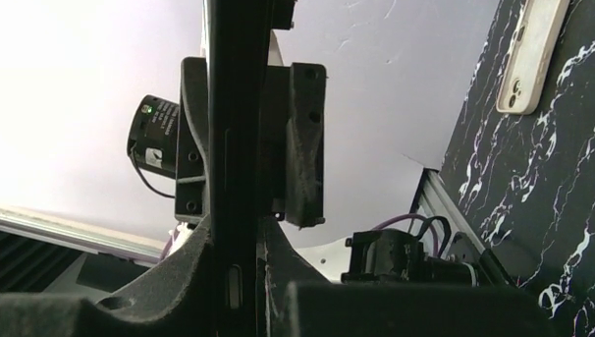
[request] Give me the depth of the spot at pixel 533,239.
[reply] approx. 42.9cm
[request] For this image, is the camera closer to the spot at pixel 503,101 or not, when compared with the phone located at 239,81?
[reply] no
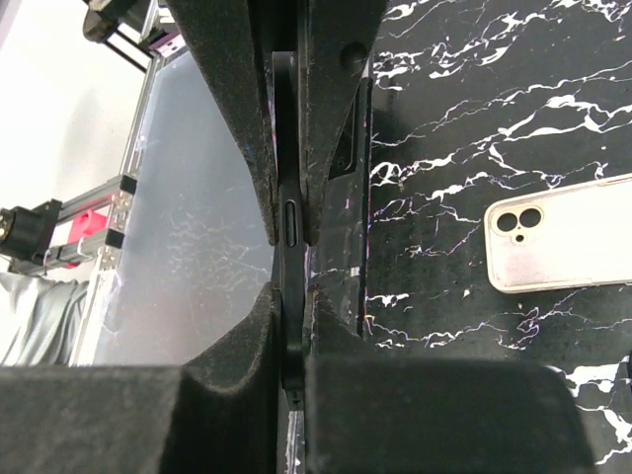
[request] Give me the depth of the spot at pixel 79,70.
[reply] approx. 221.9cm
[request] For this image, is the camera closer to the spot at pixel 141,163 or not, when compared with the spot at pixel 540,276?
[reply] no
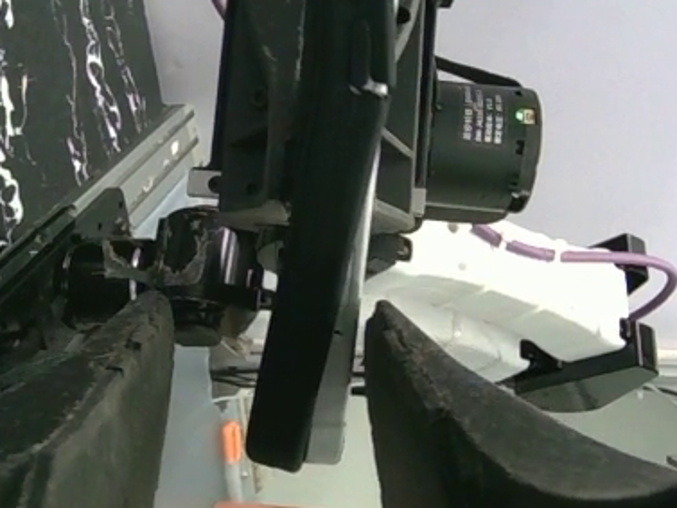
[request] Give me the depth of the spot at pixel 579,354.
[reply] approx. 50.9cm
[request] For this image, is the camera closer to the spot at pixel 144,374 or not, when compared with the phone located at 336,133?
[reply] yes
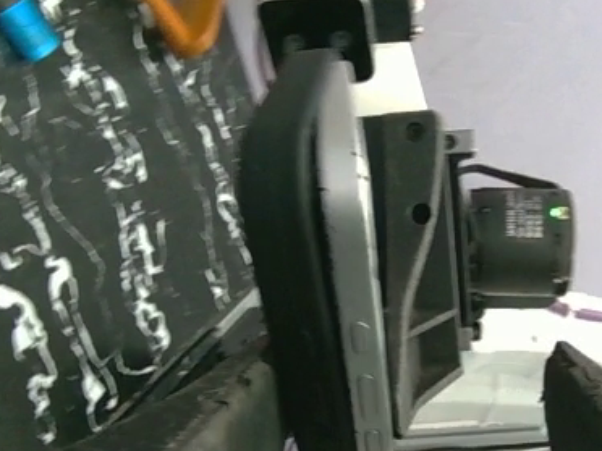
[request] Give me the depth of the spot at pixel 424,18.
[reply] approx. 69.0cm
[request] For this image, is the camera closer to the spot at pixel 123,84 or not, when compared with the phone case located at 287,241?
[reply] no
